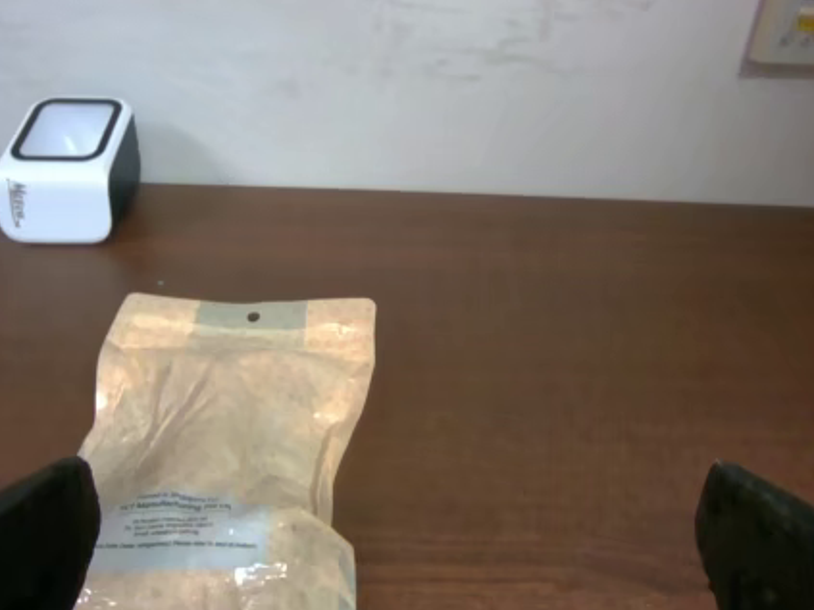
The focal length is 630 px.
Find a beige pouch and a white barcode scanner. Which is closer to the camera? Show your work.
Beige pouch: pixel (231, 380), depth ≈ 33.1 cm
White barcode scanner: pixel (64, 181), depth ≈ 48.4 cm
Depths: 33.1 < 48.4
Answer: beige pouch
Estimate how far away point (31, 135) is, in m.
0.519
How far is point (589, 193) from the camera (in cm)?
64.6
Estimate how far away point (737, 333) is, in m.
0.432
